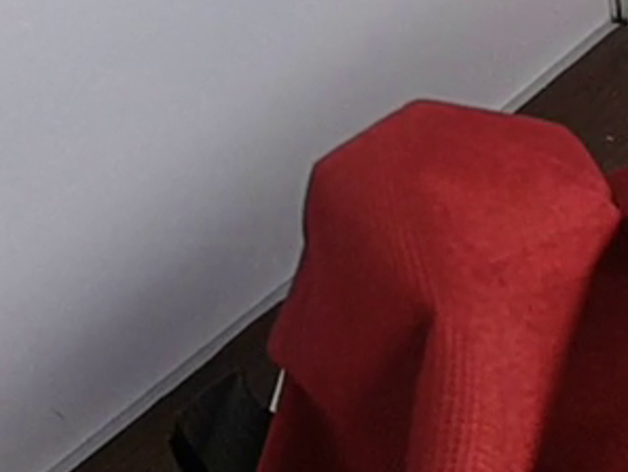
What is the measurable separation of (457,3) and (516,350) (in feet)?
2.352

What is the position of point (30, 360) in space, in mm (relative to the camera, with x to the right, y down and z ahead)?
(-260, 117, 616)

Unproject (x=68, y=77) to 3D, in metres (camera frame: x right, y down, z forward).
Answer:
(-0.200, -0.122, 0.543)

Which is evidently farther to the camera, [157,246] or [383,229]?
[157,246]

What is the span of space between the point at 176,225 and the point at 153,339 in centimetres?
11.9

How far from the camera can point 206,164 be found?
0.648 m

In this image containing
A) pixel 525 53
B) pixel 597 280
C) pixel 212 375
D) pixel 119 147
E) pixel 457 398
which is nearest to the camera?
pixel 457 398

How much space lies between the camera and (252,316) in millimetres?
724

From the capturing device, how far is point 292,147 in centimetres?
69.4

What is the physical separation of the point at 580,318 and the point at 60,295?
574 mm

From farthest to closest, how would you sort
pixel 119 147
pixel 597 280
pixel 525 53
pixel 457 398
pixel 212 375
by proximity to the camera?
pixel 525 53
pixel 212 375
pixel 119 147
pixel 597 280
pixel 457 398

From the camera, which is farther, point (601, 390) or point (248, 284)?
point (248, 284)

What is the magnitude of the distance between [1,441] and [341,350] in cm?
62.5

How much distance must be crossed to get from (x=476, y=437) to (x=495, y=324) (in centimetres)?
2.1

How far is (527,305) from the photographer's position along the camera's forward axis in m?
0.102

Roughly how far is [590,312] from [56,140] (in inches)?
20.68

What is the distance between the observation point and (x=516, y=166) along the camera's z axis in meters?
0.131

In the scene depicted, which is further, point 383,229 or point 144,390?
point 144,390

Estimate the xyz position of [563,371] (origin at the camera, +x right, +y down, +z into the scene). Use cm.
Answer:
(3.5, 2.0, 9.6)

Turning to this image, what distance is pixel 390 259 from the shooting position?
10.9 centimetres

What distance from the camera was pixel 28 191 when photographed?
0.560 metres

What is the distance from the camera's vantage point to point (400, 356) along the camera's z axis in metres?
0.099

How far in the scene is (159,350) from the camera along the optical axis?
69.4cm
